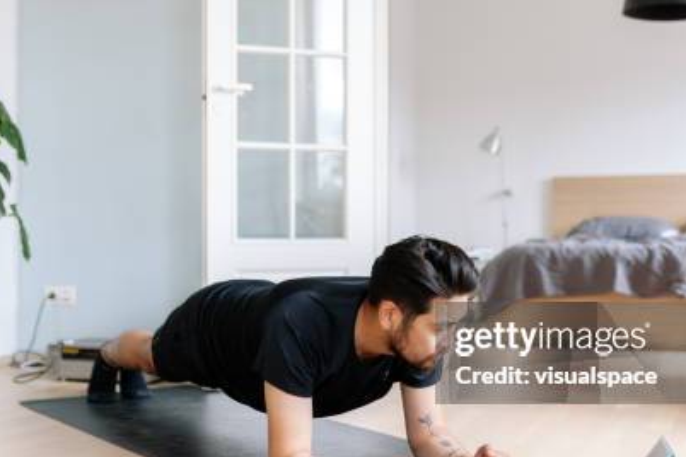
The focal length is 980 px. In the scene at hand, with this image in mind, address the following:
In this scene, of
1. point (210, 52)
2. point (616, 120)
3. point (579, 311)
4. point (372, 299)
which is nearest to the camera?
point (372, 299)

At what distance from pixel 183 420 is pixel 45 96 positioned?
217cm

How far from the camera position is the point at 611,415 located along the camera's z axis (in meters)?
3.34

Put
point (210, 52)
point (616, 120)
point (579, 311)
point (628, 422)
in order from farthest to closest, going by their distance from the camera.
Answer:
point (616, 120) > point (579, 311) > point (210, 52) > point (628, 422)

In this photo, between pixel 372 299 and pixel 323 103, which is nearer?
pixel 372 299

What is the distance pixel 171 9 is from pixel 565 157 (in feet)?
12.9

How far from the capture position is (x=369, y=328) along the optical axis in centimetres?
209

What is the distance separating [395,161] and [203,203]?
3.40 m

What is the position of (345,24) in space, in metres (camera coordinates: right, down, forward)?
(0.01, -0.86, 4.16)

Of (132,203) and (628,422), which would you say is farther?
(132,203)

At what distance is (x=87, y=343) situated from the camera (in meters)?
4.05

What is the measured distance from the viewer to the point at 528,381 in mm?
4199

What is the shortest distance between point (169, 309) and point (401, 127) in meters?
3.27

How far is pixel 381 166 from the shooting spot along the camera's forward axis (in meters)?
4.19

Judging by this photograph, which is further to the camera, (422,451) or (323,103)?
(323,103)

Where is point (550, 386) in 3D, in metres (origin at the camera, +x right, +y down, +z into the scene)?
(0.88, 0.67, 4.18)

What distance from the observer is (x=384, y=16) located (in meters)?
4.20

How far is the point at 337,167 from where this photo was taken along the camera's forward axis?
417cm

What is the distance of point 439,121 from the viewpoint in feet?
25.9

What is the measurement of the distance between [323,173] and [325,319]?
211 centimetres

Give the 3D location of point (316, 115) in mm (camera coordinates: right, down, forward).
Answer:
(-112, -479, 4149)

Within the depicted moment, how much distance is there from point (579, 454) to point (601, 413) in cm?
77

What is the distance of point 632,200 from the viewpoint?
7.30 meters
